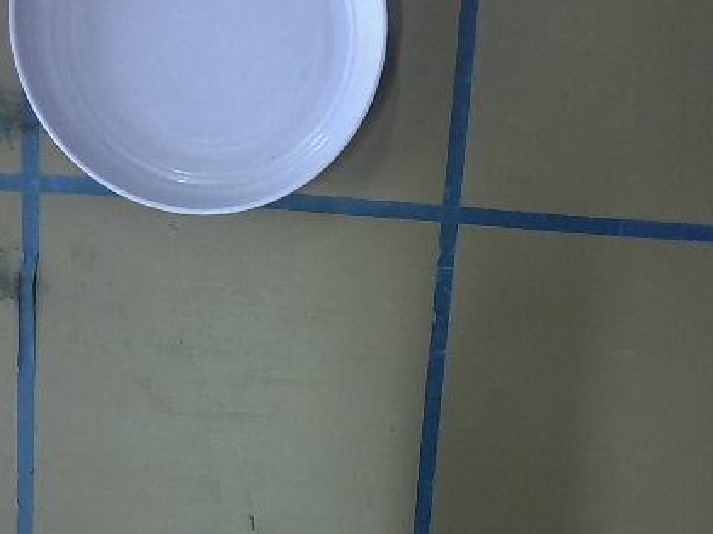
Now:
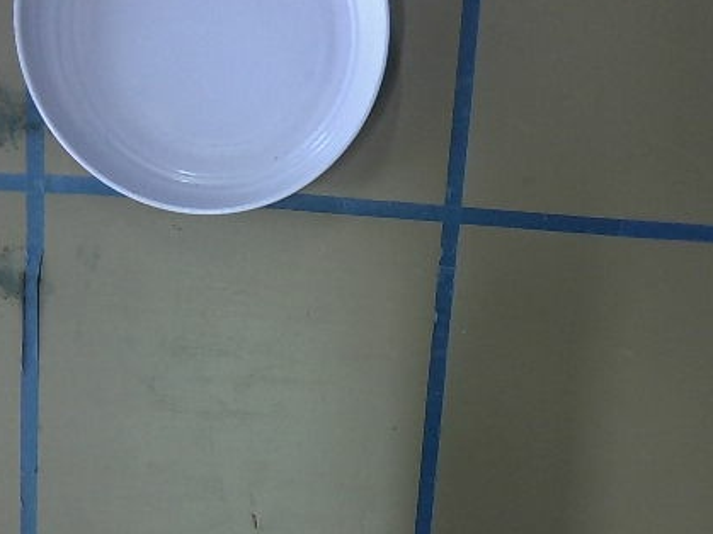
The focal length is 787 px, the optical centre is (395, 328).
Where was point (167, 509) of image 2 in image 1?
[164, 510]
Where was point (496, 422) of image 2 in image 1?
[494, 423]
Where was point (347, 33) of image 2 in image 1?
[345, 32]
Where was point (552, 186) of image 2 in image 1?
[551, 186]
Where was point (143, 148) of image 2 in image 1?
[140, 148]
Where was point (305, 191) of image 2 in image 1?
[302, 191]
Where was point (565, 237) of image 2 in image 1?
[564, 237]
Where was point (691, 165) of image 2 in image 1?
[691, 165]
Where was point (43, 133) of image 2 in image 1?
[38, 132]
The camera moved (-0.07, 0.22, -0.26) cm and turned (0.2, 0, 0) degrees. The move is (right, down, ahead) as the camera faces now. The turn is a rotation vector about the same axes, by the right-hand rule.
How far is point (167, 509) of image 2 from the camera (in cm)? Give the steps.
Match in image 1: (164, 510)
Lens distortion: small
With the camera's turn undone = (164, 510) rotated by (-0.2, 0, 0) degrees = (164, 513)
Disparity in y = 513 - 509 = 4 px, too small to triangulate
Depth ≈ 47.9 cm
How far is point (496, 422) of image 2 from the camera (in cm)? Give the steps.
Match in image 1: (494, 423)
Lens distortion: small
With the camera's turn undone = (494, 423) rotated by (-0.2, 0, 0) degrees = (494, 426)
Disparity in y = 426 - 422 = 4 px, too small to triangulate
Depth ≈ 47.1 cm
